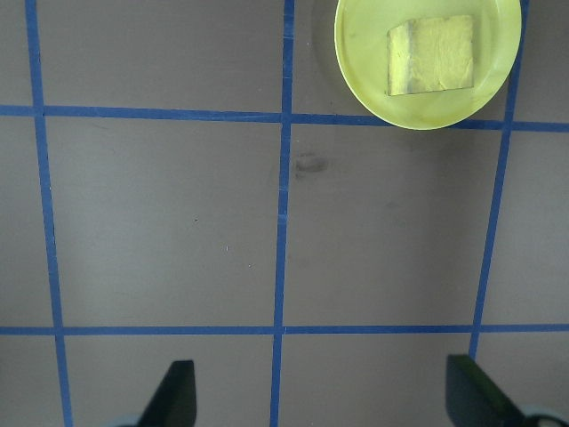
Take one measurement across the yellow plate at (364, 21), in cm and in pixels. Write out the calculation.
Physical size ≈ 17.3 cm
Edge pixels: (340, 64), (512, 64)
Size in the image = 512 - 340 = 172 px
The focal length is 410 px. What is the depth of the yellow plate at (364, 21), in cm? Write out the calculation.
Distance = focal length * physical size / size in the image = 410 * 17.3 / 172 = 41.2 cm
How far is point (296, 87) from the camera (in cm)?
41.5
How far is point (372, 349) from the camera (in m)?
0.491
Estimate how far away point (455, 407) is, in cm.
13.6
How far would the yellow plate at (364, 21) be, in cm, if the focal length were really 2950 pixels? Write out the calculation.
Distance = focal length * physical size / size in the image = 2950 * 17.3 / 172 = 296.7 cm
